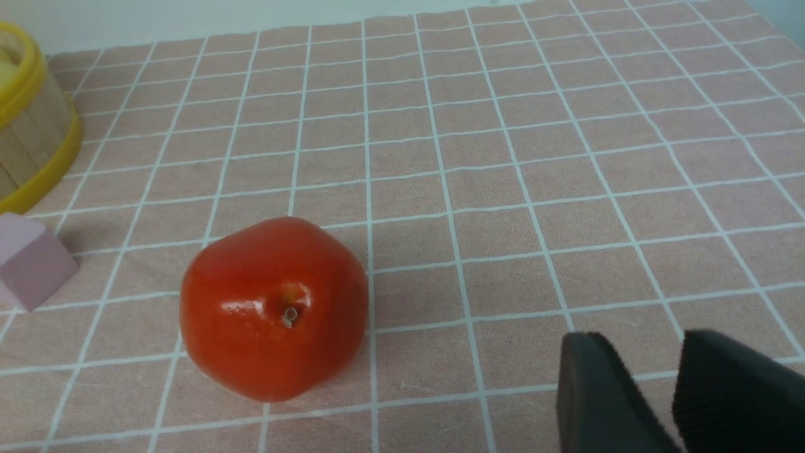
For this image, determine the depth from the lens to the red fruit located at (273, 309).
Its depth is about 8.2 inches.
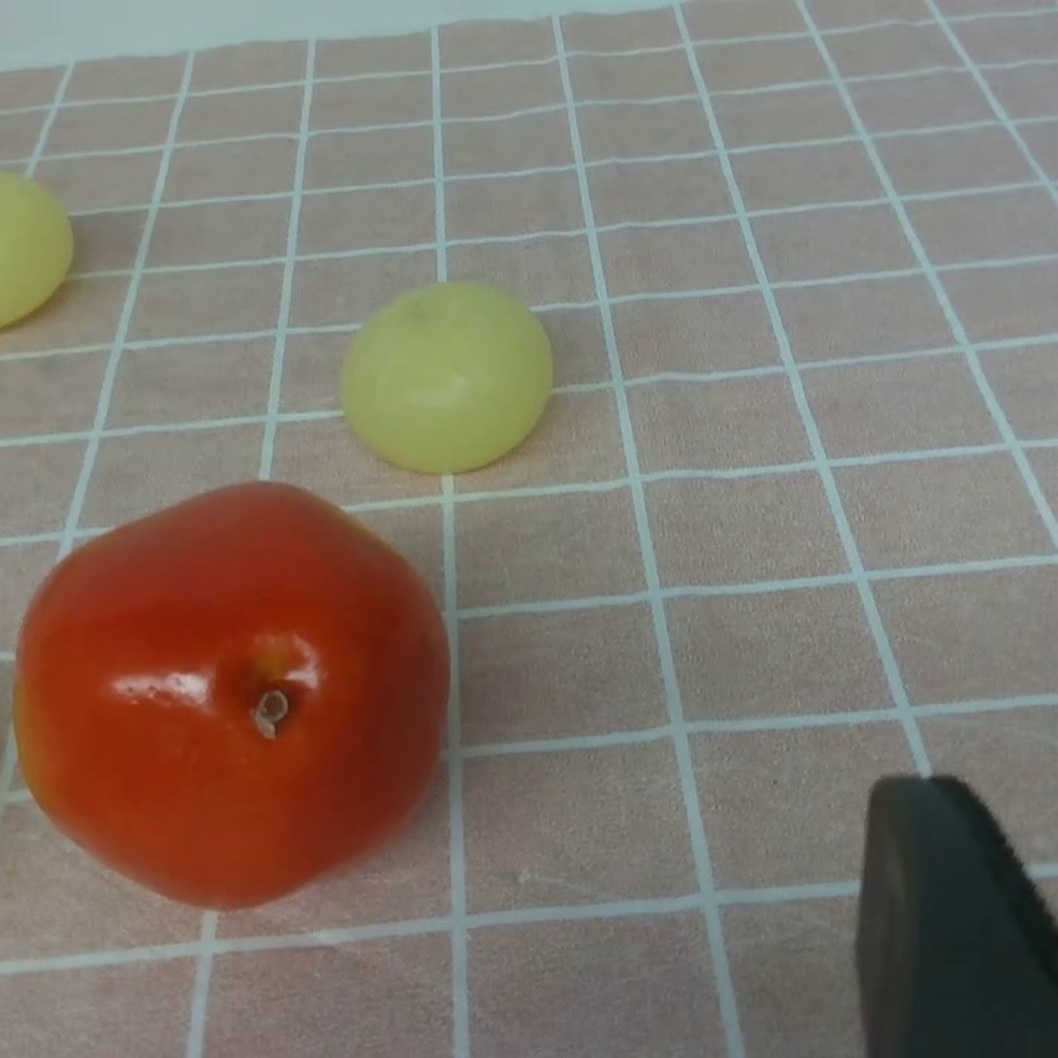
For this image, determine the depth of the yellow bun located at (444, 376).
Its depth is about 12.6 inches.
